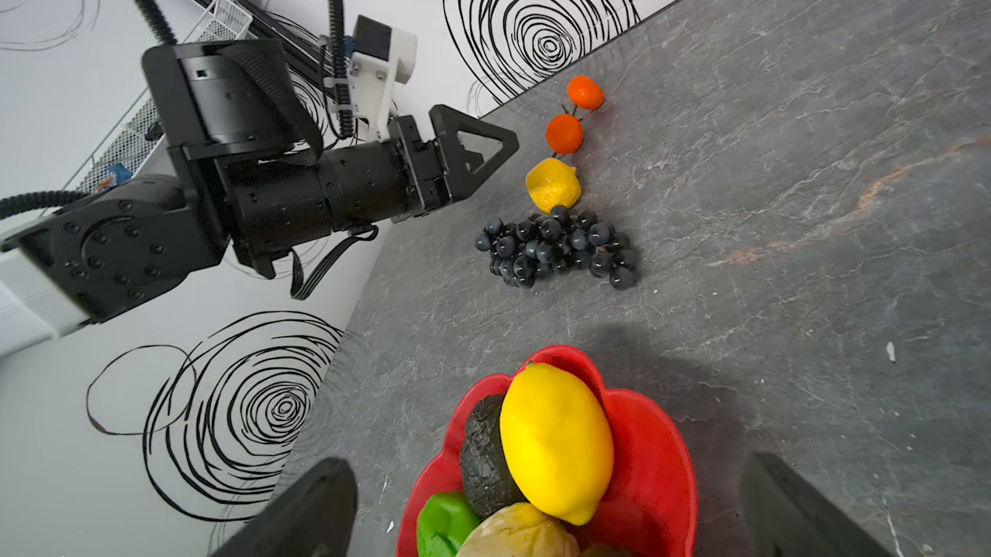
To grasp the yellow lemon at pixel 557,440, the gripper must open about 7 centimeters.
